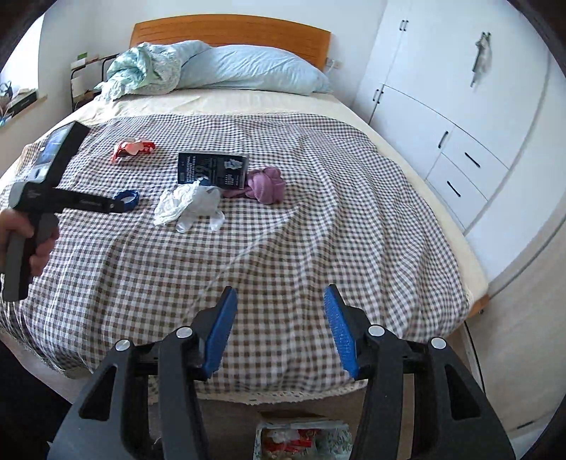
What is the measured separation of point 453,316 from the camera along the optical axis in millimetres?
300

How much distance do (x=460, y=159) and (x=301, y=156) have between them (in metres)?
0.96

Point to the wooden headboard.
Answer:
(229,31)

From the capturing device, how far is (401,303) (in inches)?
11.24

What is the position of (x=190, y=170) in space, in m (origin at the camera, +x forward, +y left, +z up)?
(0.359, 0.165, 0.116)

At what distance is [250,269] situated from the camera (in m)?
0.29

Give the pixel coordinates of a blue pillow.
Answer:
(248, 71)

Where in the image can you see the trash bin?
(304,439)

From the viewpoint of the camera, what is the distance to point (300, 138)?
2.088 ft

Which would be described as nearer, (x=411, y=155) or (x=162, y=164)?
(x=162, y=164)

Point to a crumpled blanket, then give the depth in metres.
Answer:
(141,71), 0.709 metres

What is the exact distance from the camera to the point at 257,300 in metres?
0.27

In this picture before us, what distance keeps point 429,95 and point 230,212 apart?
56.96 inches

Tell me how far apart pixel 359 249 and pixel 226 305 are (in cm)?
31.6

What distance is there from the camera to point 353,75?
1.63m

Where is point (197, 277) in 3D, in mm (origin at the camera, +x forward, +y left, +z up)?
(272, 112, -56)

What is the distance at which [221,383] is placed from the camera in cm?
20.5

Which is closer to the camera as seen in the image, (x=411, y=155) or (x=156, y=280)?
(x=156, y=280)

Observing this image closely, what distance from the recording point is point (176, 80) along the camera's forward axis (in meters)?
0.84

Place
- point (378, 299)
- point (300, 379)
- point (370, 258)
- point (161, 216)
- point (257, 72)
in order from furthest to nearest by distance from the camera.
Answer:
1. point (257, 72)
2. point (370, 258)
3. point (161, 216)
4. point (378, 299)
5. point (300, 379)

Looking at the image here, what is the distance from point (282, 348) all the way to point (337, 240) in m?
0.21
